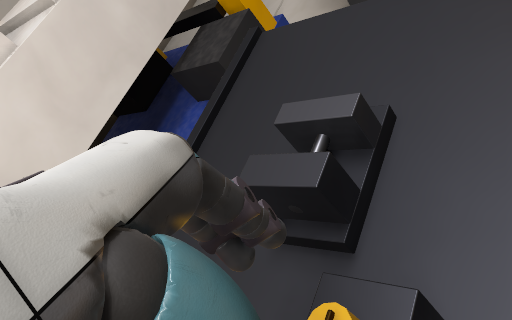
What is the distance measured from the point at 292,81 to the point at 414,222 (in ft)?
1.390

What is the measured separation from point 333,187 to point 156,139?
15.31 inches

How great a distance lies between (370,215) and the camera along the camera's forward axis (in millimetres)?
562

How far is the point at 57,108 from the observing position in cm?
183.1

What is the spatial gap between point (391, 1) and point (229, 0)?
1.728 meters

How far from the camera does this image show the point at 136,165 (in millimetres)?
118

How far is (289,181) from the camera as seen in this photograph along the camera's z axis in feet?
1.690

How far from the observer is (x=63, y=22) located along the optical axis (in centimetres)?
185.8

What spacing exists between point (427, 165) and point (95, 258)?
1.745 ft

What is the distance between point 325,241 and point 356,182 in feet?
0.289

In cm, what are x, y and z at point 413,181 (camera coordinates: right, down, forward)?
(20.0, 2.7, 55.4)

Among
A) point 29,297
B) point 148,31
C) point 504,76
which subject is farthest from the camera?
point 148,31

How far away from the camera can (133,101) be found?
290.8 cm

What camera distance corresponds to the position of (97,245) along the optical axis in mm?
90

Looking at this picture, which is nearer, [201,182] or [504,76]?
[201,182]

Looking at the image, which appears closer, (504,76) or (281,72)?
(504,76)

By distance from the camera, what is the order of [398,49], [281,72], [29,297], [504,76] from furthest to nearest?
[281,72]
[398,49]
[504,76]
[29,297]

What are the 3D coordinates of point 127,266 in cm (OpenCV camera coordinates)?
(-2.7, 2.2, 9.1)

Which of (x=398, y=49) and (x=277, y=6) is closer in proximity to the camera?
(x=398, y=49)

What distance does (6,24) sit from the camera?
218.4 centimetres

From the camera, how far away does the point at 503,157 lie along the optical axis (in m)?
0.502

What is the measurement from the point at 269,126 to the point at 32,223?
736 millimetres

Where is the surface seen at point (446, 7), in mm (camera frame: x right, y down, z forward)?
(313, -251, 719)
